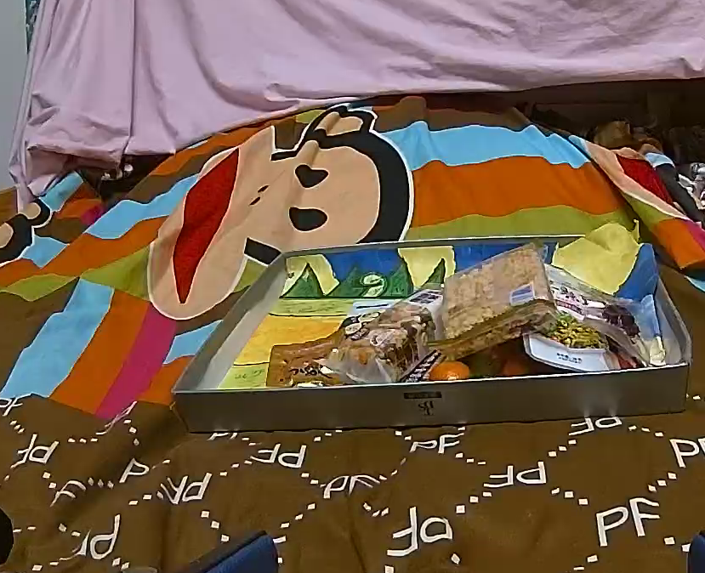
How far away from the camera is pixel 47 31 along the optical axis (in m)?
0.964

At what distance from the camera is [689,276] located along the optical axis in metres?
0.487

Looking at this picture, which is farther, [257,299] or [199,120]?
[199,120]

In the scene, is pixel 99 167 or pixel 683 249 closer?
pixel 683 249

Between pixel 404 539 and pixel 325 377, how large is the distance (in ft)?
0.586

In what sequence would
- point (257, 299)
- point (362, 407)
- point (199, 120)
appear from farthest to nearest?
1. point (199, 120)
2. point (257, 299)
3. point (362, 407)

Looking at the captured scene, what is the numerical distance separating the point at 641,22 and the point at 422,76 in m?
0.297

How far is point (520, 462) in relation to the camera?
0.326 m

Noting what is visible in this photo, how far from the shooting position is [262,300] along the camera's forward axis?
601mm

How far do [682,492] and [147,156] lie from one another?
92.3cm

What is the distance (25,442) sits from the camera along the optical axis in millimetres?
378

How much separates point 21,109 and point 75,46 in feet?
0.468

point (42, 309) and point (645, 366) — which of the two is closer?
point (645, 366)

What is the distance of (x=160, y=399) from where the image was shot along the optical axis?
441 mm

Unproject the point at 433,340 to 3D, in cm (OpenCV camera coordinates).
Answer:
(5.7, 3.8, 44.4)

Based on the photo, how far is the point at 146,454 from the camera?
399 mm

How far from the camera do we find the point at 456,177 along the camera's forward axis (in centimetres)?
69.8

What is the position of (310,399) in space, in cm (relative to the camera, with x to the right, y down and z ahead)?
(-2.8, 7.2, 40.8)

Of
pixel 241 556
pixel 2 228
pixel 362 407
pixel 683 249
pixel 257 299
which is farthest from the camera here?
pixel 2 228

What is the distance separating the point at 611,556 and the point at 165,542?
21.1 cm

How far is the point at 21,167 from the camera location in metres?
0.944

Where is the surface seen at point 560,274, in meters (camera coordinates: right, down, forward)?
(0.162, -0.012, 0.479)

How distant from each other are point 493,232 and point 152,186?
1.520 ft
